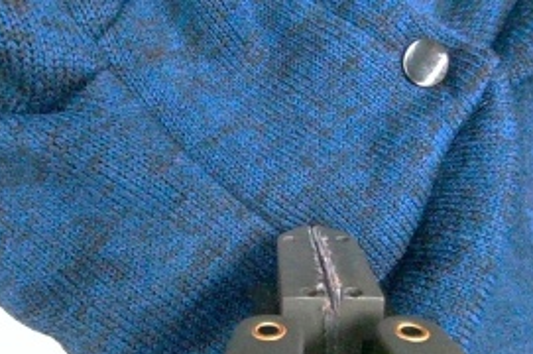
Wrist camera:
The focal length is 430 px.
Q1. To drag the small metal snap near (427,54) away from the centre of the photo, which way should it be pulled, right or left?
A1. right

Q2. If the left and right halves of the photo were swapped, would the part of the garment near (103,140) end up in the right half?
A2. yes

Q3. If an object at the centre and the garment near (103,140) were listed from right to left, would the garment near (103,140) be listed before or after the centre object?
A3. after

